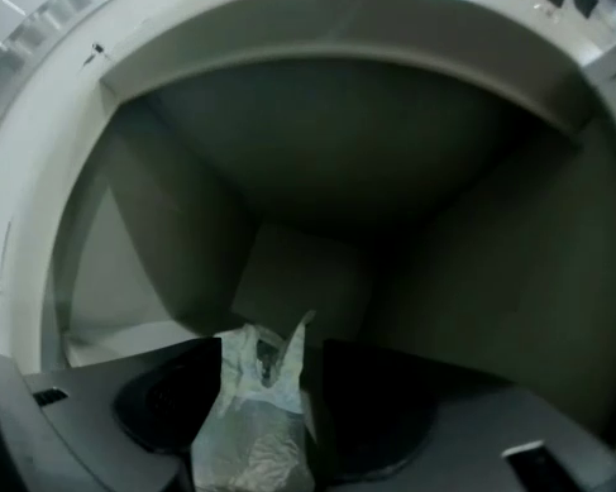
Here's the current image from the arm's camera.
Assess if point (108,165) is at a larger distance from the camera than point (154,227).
nope
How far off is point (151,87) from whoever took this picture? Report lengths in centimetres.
6.9
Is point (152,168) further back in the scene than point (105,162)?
yep
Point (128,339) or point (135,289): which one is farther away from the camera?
point (135,289)
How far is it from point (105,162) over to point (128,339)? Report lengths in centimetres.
18.0
